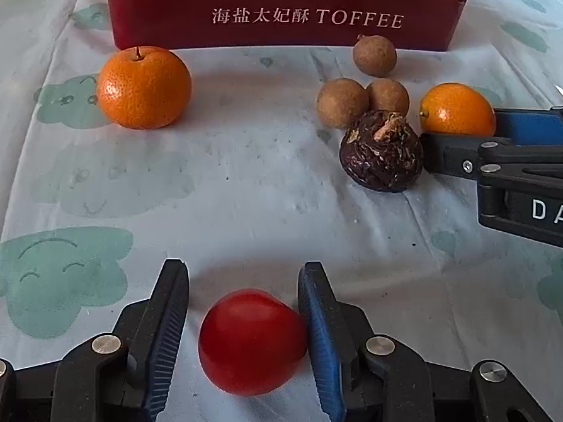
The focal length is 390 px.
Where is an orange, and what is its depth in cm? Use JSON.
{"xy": [143, 85], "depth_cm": 15.2}
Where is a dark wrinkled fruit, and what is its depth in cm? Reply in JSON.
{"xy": [381, 148], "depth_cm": 14.7}
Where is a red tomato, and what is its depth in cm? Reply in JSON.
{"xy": [251, 344], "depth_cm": 9.4}
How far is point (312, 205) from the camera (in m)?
0.152
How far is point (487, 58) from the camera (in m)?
0.242
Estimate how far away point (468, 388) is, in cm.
6.2
